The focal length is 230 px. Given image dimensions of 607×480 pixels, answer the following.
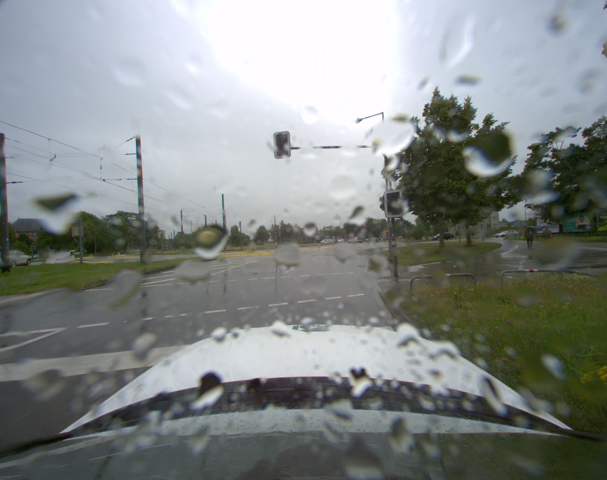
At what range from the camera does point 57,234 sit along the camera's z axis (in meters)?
52.2

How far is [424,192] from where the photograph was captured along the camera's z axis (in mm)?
15266

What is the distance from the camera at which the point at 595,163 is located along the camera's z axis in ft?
114

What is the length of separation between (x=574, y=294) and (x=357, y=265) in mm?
8676

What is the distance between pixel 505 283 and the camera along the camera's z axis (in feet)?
16.7

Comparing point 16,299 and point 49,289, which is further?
point 49,289

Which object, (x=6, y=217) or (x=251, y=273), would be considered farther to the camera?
(x=6, y=217)

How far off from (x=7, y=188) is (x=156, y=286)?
15.8 meters

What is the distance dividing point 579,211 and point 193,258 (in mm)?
54591

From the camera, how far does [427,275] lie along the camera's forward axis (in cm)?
538

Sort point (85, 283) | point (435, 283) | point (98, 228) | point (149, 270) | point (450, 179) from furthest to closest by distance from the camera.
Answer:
point (98, 228) → point (450, 179) → point (149, 270) → point (85, 283) → point (435, 283)

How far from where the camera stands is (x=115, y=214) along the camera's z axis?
7112 cm

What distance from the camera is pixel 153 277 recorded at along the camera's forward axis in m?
9.69

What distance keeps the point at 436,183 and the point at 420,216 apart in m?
10.2

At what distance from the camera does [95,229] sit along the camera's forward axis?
221 ft

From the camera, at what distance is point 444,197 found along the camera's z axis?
16498mm

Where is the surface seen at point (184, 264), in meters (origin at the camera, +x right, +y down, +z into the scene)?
(-7.43, 1.56, 13.72)

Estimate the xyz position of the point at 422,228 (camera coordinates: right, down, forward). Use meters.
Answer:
(33.45, -2.78, 66.02)

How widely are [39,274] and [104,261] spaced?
8.93 meters

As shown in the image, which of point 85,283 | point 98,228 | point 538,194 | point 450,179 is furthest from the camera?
point 98,228

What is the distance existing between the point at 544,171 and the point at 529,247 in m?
27.9

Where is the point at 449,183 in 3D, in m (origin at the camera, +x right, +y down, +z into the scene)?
(8.66, -3.29, 13.81)
